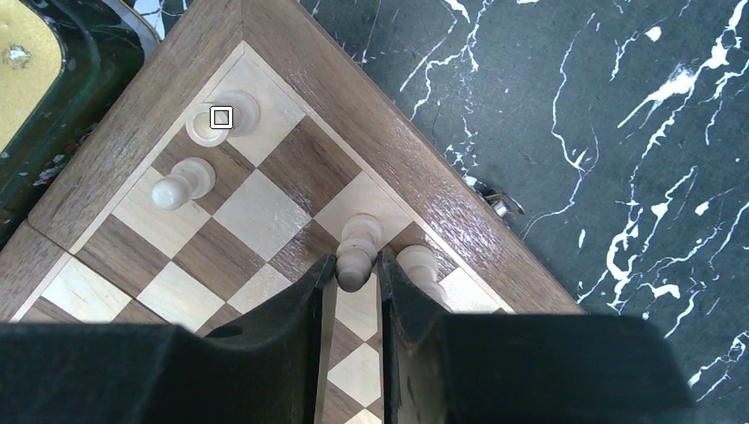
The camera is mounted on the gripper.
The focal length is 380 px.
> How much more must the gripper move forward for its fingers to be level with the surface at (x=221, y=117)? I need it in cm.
1.6
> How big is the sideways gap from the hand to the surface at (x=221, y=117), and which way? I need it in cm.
3.9 to the left
